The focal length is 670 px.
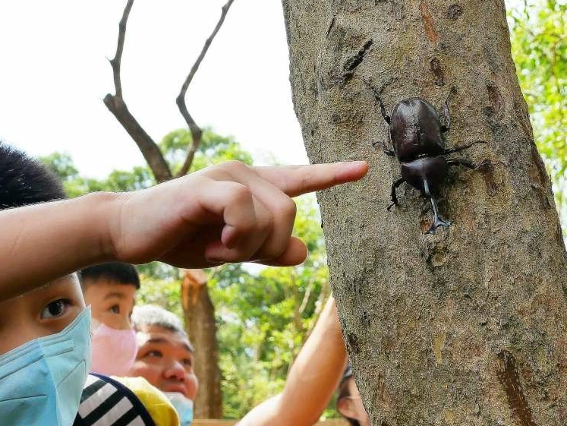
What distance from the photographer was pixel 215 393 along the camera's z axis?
679 cm

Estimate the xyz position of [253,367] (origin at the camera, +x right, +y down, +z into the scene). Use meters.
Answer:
(-0.67, 3.49, 15.32)

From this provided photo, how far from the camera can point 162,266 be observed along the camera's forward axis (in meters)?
19.0

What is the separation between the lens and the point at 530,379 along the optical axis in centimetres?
101

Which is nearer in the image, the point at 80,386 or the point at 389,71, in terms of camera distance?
the point at 389,71

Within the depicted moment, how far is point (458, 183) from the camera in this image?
1.11 m

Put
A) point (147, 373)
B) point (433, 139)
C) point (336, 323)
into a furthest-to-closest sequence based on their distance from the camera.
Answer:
point (147, 373), point (336, 323), point (433, 139)

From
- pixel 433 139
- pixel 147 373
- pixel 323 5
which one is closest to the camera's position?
pixel 433 139

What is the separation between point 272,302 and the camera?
15.5 meters

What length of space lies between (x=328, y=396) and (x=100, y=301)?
125 cm

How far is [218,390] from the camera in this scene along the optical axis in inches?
269

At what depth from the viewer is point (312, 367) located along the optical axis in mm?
2166

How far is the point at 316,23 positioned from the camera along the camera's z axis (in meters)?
1.27

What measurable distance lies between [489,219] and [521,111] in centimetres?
24

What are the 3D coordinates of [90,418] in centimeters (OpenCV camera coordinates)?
(-47, 51, 167)

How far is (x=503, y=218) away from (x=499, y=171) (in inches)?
3.3

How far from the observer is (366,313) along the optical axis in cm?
114

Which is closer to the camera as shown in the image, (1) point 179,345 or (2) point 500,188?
(2) point 500,188

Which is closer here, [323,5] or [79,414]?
[323,5]

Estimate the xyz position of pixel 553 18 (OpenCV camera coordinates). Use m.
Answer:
(2.98, -2.15, 7.39)

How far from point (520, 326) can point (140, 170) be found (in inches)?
812

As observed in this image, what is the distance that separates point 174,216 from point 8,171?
0.85 metres

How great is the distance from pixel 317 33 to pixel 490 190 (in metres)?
0.44
